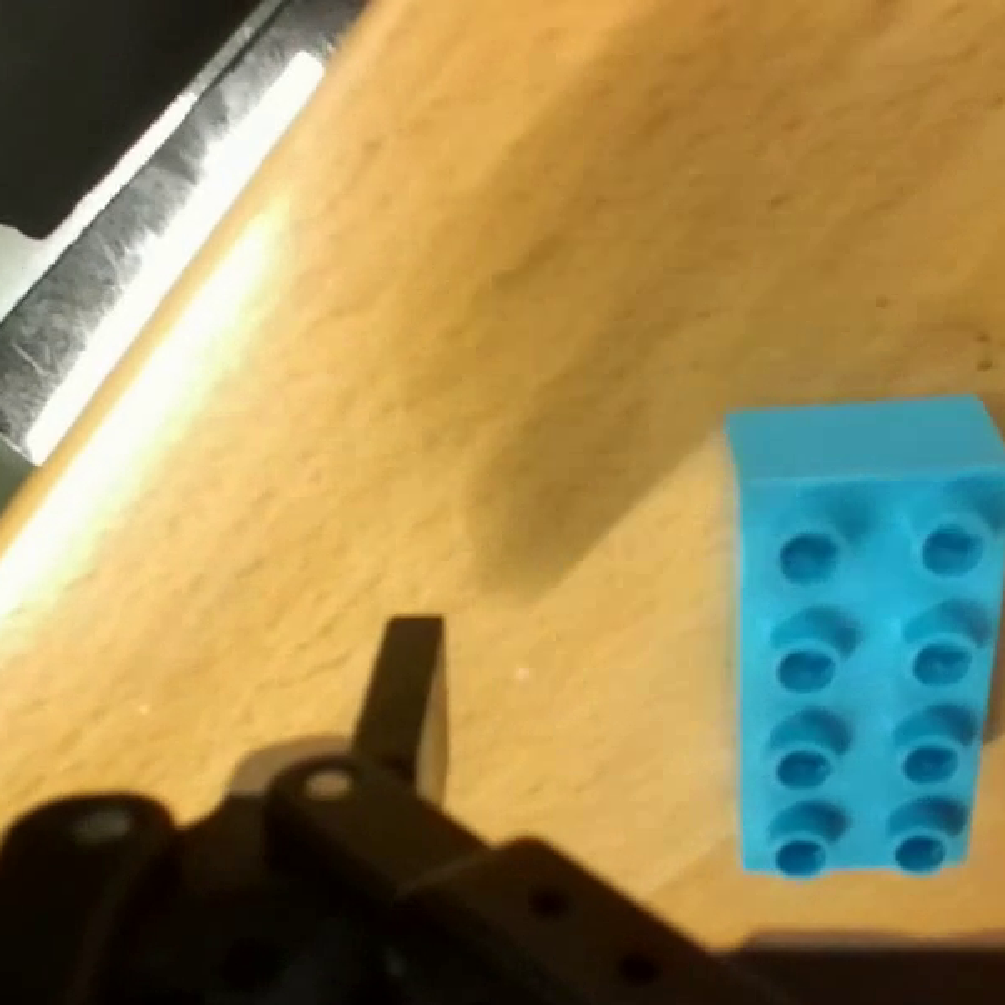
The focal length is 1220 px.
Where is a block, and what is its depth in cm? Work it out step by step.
Location: (875, 668)
Edges: (737, 642), (999, 634)
Size in the image = sqrt((999 - 737)^2 + (642 - 634)^2) = 262 px
Real size: about 3.2 cm
Depth = focal length * real size / size in the image = 1220 * 3.2 / 262 = 14.9 cm
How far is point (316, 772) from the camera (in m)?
0.113
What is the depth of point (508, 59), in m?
0.133
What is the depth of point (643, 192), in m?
0.141
